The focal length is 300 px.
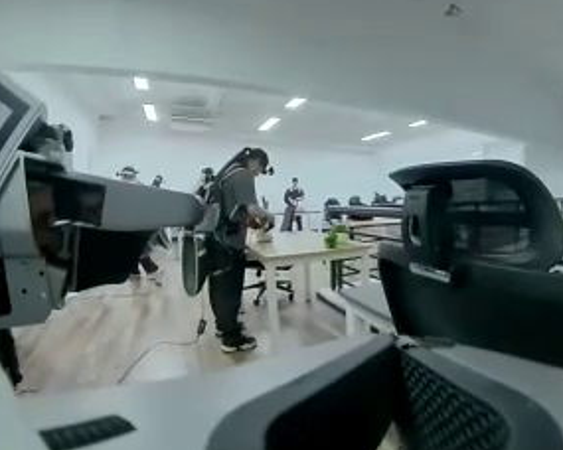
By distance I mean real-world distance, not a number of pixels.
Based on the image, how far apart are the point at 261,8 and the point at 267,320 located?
283.6 centimetres

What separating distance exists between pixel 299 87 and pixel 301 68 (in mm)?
198

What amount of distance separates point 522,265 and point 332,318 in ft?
8.040

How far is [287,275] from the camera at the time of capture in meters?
3.660

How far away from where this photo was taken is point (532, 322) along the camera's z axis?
28.5 cm

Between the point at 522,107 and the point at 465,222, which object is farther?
the point at 522,107

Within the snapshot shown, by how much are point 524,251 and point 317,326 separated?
2.350m

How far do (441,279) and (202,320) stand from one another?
254.6 centimetres

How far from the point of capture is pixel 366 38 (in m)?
2.687

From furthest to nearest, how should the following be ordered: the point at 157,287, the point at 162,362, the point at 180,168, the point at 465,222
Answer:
the point at 180,168 → the point at 157,287 → the point at 162,362 → the point at 465,222

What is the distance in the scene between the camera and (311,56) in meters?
2.672

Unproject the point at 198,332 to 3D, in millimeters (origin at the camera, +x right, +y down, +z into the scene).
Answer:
(-697, 864, 2519)

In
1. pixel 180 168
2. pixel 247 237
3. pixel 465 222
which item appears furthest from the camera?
pixel 180 168

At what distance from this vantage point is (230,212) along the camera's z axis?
2.318m

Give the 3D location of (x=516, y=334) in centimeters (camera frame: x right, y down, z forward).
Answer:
(31.0, 16.9, 31.9)

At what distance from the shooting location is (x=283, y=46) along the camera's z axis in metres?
2.604

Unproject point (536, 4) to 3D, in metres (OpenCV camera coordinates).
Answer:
(2.493, -2.373, 1.820)

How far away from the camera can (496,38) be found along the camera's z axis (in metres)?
2.571

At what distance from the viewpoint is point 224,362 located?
6.751 feet

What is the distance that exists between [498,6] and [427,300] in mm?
3552

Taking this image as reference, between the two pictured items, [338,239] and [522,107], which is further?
[522,107]

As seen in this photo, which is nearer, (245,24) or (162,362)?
(162,362)

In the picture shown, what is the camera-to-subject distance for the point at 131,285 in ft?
12.822
